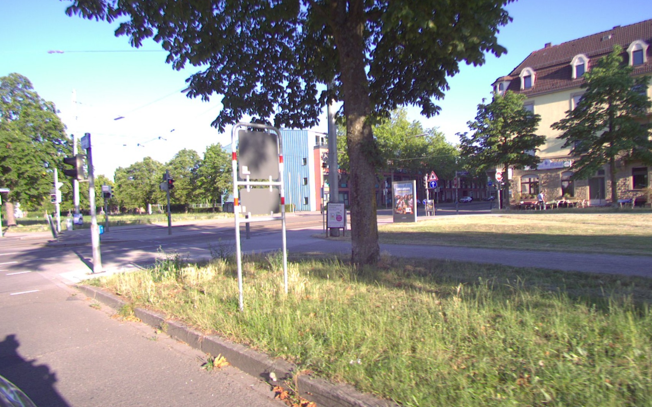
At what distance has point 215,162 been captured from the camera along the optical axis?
2221 inches

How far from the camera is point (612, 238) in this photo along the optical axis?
10.6 m

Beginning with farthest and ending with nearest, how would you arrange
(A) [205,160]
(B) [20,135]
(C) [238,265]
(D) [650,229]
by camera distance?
1. (A) [205,160]
2. (B) [20,135]
3. (D) [650,229]
4. (C) [238,265]

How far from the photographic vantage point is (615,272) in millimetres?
6170

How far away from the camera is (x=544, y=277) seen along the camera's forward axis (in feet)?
19.7

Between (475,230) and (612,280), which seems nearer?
(612,280)

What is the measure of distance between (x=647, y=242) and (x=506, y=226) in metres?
7.05

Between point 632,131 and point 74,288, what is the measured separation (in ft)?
102

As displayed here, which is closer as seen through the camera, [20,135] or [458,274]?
[458,274]

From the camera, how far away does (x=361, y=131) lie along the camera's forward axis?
21.4ft

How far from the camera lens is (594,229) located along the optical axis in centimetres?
1361

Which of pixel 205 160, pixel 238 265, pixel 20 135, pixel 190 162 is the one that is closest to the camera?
pixel 238 265

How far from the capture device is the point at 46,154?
3384cm

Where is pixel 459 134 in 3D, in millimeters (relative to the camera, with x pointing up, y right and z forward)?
(5349, 10657, 30711)

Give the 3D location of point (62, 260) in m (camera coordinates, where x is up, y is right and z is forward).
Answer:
(-1.82, -8.61, 12.67)

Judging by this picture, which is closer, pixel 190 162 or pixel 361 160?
pixel 361 160

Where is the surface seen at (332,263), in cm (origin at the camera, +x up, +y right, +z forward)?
(-117, 13, 767)

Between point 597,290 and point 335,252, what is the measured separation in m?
6.08

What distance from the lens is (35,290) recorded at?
26.4ft

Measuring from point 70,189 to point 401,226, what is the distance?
31724 mm

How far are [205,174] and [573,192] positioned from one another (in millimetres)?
47319

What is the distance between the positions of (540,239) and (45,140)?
125ft

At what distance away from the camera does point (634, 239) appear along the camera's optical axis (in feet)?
33.3
